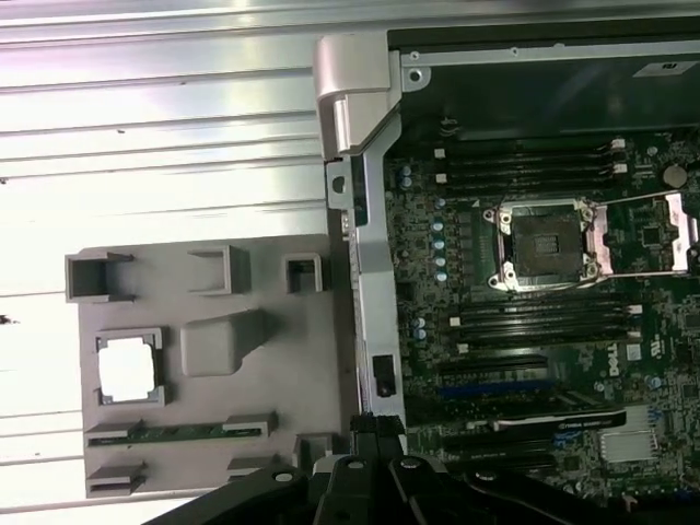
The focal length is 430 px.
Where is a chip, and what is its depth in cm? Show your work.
Position in the image: (548, 245)
Edges: (513, 246), (582, 243)
Apparent span = √((582 − 513)² + (246 − 243)²) = 69 px
True span ≈ 5.8 cm
Distance from the camera = focal length × true span ÷ apparent span = 430 × 5.8 ÷ 69 = 36.1 cm
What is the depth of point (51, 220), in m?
0.372
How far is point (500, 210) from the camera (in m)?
0.360
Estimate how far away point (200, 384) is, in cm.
36.3
